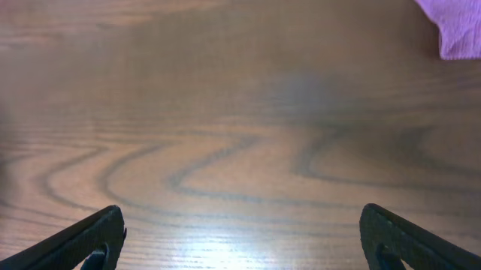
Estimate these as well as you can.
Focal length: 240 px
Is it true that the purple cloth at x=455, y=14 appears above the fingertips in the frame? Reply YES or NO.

YES

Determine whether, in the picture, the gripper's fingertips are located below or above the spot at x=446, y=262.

above

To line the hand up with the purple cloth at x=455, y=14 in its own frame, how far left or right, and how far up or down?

7.6 in right, then 3.1 in up

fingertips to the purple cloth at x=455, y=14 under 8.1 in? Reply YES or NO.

NO

